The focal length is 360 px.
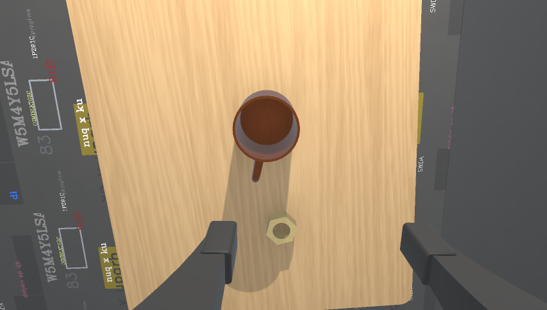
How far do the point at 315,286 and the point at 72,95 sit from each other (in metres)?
0.435

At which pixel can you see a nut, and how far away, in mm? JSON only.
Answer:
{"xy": [283, 235], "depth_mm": 513}

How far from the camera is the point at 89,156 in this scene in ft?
1.612

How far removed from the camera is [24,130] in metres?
0.481

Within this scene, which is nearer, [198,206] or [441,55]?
[441,55]

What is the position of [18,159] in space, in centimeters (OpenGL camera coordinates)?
(-34.9, -0.7, -49.1)

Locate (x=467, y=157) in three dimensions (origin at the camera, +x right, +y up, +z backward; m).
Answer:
(0.784, -0.012, -1.448)

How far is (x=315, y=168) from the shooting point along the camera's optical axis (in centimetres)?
50.0

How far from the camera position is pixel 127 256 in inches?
20.87

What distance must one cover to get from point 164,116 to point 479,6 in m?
1.309

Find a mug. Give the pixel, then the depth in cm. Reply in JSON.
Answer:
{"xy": [266, 128], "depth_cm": 48.0}

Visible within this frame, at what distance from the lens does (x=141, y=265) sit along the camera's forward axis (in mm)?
535

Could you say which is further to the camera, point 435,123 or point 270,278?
point 270,278

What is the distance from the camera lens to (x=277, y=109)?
47.4 centimetres

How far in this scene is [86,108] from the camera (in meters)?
0.475

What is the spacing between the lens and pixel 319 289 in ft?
1.801

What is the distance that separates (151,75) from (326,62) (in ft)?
0.743

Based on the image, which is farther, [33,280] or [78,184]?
[33,280]

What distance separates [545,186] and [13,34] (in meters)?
1.802
